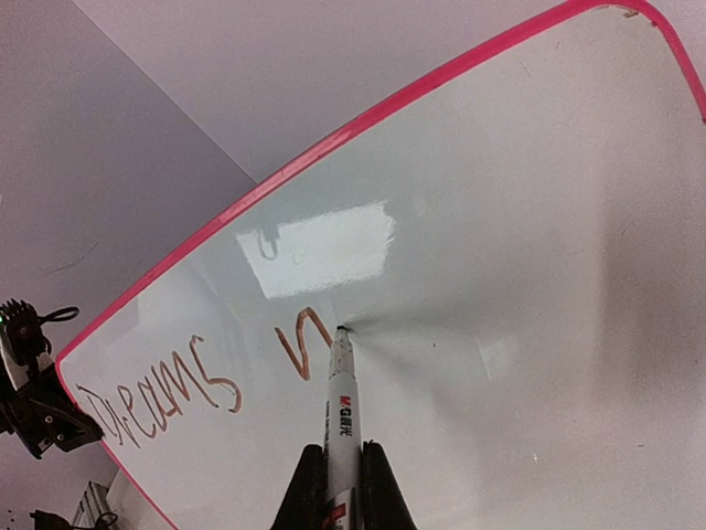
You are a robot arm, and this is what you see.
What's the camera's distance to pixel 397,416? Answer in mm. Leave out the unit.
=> 157
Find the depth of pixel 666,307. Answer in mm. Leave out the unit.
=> 112
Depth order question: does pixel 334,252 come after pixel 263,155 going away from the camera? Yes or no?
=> no
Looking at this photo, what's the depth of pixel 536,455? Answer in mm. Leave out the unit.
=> 146
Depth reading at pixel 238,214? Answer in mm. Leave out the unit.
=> 147
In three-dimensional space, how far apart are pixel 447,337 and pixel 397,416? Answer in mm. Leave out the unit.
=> 45
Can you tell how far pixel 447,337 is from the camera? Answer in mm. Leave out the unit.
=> 141
